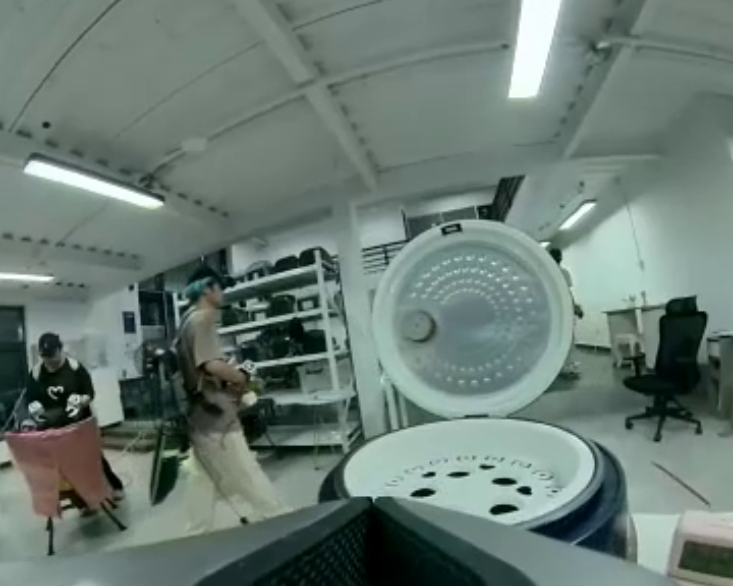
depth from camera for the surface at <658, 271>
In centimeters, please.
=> 289.1 centimeters
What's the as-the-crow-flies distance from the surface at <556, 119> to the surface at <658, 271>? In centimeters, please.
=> 221.0 centimeters
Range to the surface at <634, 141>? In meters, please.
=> 2.600 meters
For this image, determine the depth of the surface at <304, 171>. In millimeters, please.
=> 3150 millimeters
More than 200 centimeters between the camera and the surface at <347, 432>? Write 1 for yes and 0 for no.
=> 1
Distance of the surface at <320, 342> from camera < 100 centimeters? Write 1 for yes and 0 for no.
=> 0
